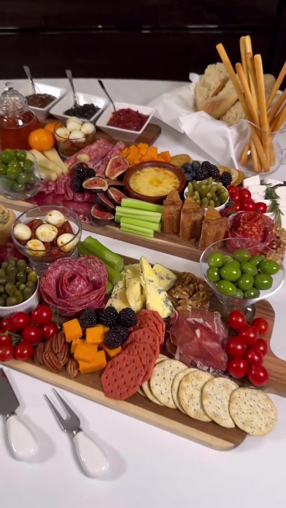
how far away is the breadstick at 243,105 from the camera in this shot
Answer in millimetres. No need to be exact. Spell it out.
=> one thousand millimetres
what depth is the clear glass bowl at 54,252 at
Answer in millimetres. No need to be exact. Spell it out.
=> eight hundred sixty-one millimetres
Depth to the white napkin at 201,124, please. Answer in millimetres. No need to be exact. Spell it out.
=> one thousand seventy-four millimetres
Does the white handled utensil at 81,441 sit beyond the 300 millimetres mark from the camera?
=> yes
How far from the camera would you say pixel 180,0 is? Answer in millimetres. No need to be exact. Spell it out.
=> one thousand four hundred sixty-six millimetres
